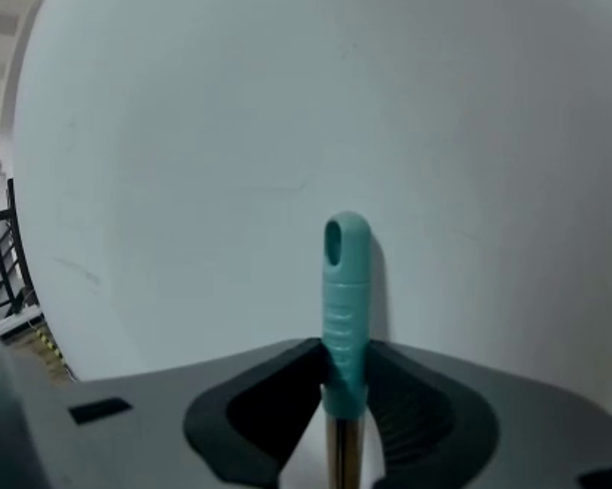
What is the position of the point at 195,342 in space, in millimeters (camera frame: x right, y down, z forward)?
(-90, 79, 171)

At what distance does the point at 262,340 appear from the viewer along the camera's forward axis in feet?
0.453

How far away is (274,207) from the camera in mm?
111

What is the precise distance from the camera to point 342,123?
0.088 m

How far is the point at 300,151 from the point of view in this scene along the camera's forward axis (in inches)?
3.88

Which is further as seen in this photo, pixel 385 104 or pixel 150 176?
pixel 150 176

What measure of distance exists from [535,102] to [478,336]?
11.2 cm

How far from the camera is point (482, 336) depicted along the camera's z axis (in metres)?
0.084

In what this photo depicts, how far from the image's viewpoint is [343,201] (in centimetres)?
9.6

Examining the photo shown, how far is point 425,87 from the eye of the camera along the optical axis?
0.070m

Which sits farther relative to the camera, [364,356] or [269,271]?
[269,271]

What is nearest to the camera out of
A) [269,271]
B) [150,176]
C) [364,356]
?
[364,356]

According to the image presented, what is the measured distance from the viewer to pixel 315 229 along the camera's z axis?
4.14 inches

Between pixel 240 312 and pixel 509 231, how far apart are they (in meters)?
0.152

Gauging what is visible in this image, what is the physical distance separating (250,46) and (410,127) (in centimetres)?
9.6

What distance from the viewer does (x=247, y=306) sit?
136 mm

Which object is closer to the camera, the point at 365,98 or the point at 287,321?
the point at 365,98

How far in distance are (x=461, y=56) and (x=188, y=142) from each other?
152 millimetres

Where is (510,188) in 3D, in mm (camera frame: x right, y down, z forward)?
(83, -22, 66)

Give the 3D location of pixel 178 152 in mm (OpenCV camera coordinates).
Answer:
(-84, -57, 131)

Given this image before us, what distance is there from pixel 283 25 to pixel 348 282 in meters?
0.133

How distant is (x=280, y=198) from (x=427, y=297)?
8.5 cm

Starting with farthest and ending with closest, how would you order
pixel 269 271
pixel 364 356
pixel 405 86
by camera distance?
pixel 269 271
pixel 364 356
pixel 405 86
